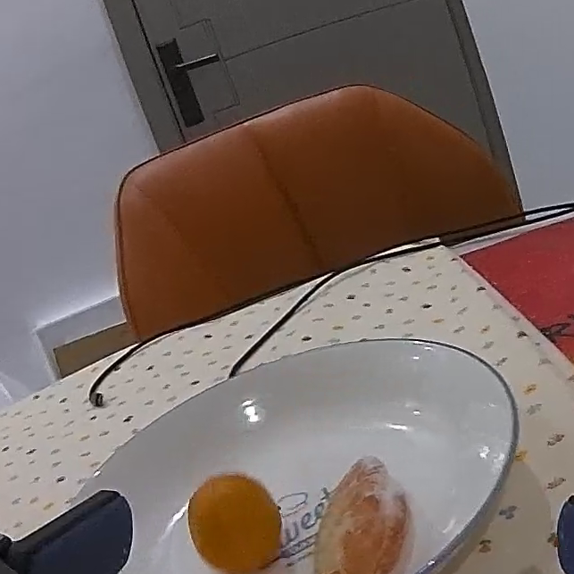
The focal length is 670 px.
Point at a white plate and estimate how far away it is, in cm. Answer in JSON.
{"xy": [428, 408], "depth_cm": 31.3}
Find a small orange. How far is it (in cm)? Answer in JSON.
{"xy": [235, 520], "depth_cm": 26.0}
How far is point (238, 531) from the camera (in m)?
0.260
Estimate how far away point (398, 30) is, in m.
1.649
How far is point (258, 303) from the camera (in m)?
0.605
